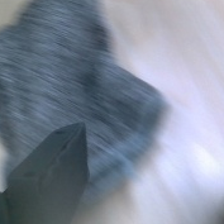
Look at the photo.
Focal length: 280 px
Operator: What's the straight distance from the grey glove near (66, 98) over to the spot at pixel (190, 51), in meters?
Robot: They're about 0.110m apart.
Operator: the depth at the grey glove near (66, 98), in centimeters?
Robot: I'd estimate 16.9cm.
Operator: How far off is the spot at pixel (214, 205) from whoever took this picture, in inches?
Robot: Its depth is about 6.0in.
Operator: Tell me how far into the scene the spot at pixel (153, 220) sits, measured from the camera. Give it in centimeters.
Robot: 15.4cm from the camera.
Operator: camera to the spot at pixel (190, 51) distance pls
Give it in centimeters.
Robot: 21.7cm.
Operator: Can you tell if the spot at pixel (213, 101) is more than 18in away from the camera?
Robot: Nope
